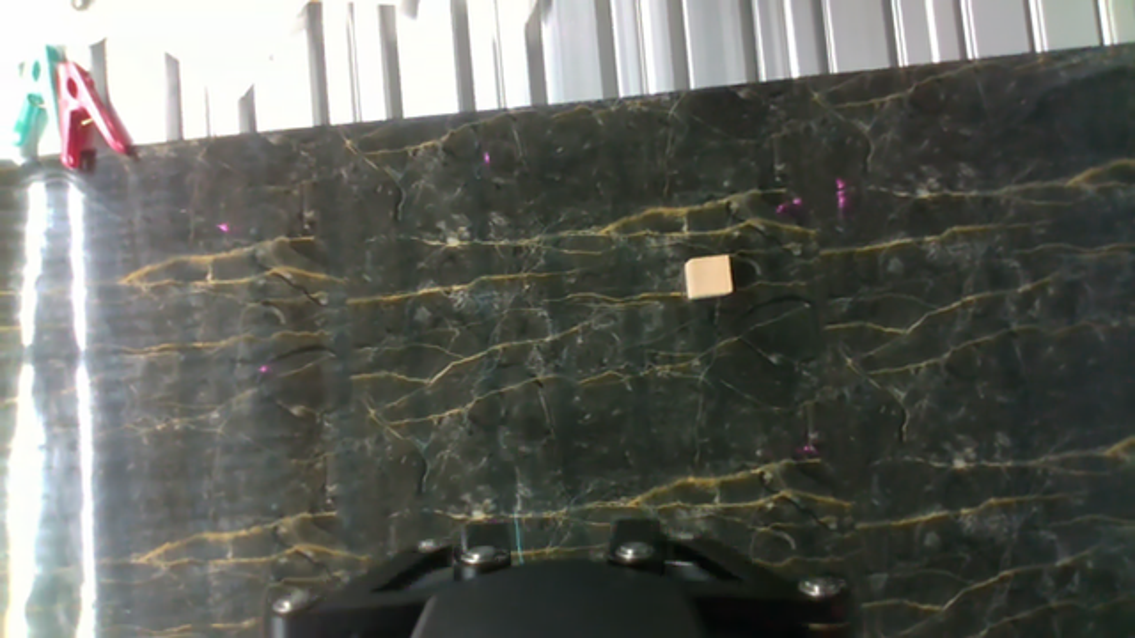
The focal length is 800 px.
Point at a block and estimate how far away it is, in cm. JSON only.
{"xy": [712, 277], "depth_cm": 41.8}
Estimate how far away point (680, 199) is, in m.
0.44
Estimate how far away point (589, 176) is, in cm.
43.7
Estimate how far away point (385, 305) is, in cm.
42.9
